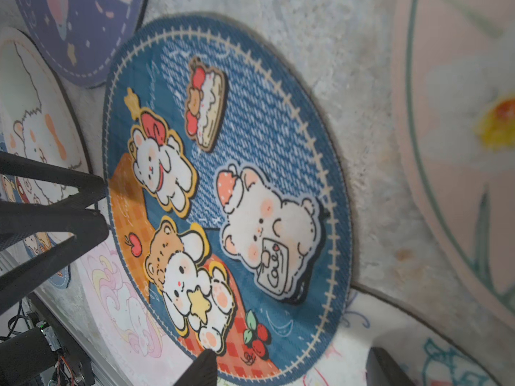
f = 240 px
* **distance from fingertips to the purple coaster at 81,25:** 0.206 metres
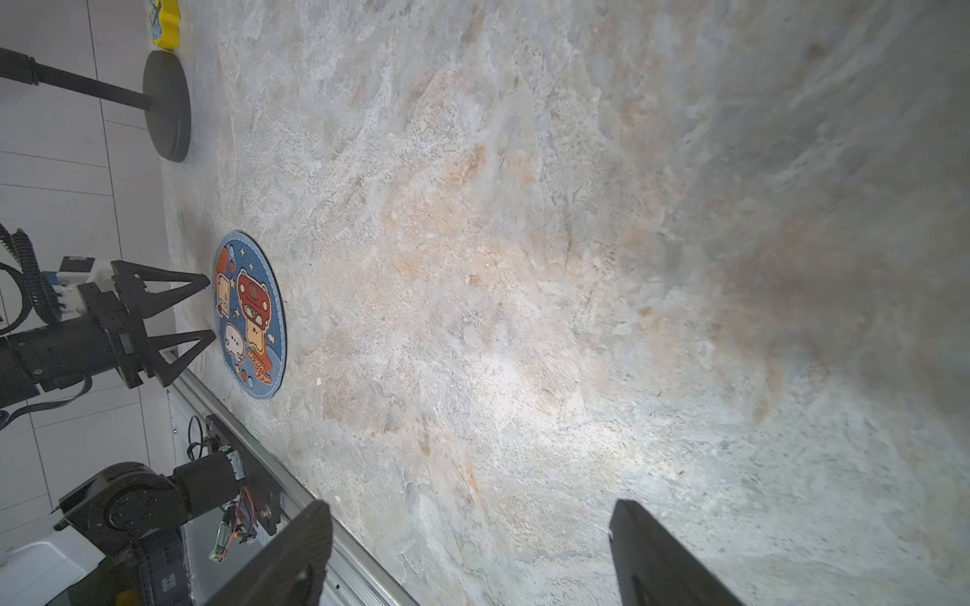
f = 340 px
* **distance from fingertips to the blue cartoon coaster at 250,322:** 0.398 metres
